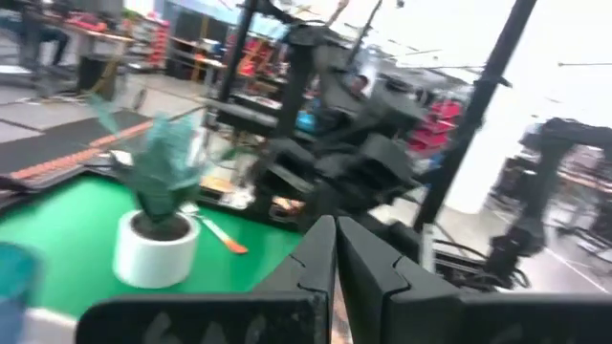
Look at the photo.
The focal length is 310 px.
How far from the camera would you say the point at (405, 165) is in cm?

30.6 centimeters from the camera.

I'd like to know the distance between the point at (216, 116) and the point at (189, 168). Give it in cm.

Approximately 81.4 centimeters.

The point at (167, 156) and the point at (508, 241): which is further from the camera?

Farther: the point at (508, 241)

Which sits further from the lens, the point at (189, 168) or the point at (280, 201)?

The more distant is the point at (280, 201).

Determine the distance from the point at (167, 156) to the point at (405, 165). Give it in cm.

The distance is about 31.6 centimeters.

